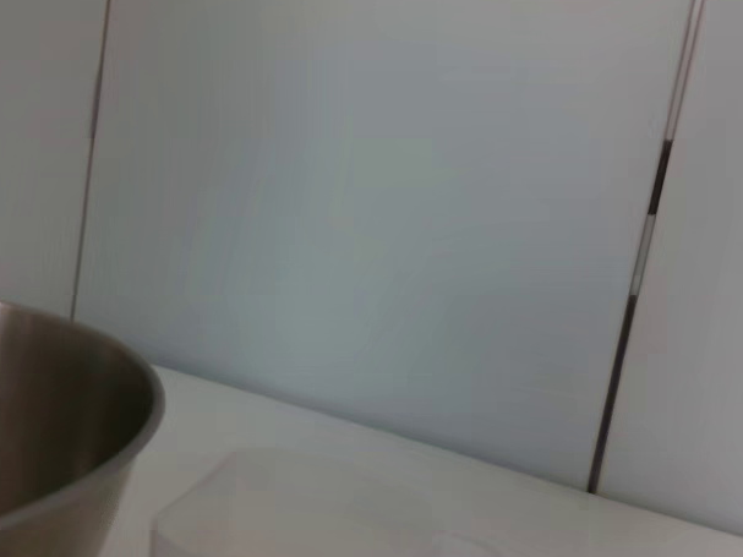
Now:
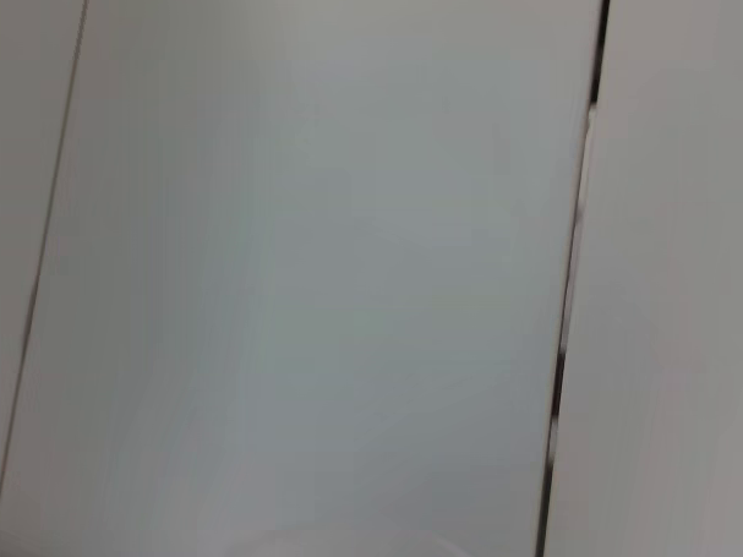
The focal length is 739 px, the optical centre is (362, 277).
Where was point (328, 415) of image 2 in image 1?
[402, 215]
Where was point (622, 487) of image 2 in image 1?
[716, 291]
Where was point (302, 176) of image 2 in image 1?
out of view
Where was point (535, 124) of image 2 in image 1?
out of view
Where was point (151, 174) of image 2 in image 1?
out of view
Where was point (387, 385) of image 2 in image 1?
[466, 183]
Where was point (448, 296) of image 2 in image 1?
[540, 86]
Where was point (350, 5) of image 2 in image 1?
out of view
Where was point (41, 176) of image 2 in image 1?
out of view
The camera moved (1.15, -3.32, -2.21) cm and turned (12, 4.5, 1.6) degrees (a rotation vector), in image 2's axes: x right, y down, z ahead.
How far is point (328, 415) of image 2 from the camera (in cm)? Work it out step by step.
In image 1: (402, 215)
Lens distortion: small
Without the rotation = (402, 215) rotated by (-12, -4.5, -1.6) degrees = (344, 370)
Parallax in y = 370 − 415 = -45 px
Pixels from centre = 370 − 277 = 93 px
Depth = (focal length × move down − pixels from centre × move ahead) ÷ parallax = (739 × (-3.32) − 93 × (-2.21)) ÷ (-45) = (-2453.48 − (-205.53)) ÷ (-45) = -2247.95 ÷ (-45) = 50.0 cm
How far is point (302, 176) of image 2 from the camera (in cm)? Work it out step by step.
In image 1: out of view, so can't triangulate
Estimated depth ≈ 52.3 cm
